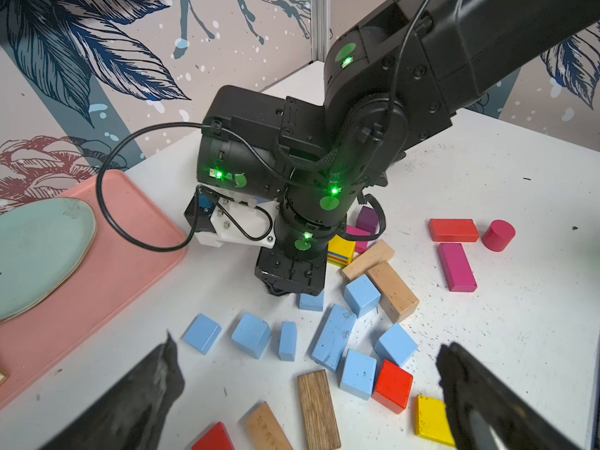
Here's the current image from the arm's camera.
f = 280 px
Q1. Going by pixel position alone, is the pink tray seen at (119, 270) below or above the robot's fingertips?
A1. above

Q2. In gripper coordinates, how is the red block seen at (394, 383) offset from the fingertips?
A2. right by 3.3 inches / down by 7.1 inches / forward by 3.9 inches

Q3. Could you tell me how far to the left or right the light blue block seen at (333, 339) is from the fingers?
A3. right by 1.2 inches

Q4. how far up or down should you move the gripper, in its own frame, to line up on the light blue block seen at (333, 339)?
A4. down by 7.1 inches

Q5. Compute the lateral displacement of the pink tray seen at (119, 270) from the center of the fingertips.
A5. left by 10.2 inches

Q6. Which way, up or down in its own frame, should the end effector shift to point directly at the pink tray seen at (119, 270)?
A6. down

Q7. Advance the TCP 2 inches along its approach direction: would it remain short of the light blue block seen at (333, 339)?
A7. yes

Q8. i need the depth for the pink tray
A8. about 15.2 inches

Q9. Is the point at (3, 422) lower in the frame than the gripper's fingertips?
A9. yes

